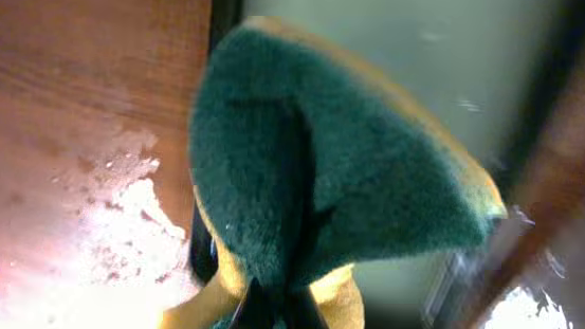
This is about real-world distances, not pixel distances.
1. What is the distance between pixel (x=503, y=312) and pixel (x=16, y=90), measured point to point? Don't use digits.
Forty-six centimetres
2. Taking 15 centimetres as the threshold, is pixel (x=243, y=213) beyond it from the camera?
No
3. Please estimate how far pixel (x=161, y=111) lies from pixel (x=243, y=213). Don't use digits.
Twenty-three centimetres
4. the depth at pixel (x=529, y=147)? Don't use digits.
Twenty-three centimetres
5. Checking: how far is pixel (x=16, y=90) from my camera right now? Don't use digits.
Thirty-one centimetres
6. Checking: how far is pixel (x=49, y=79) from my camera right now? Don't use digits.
Thirty centimetres
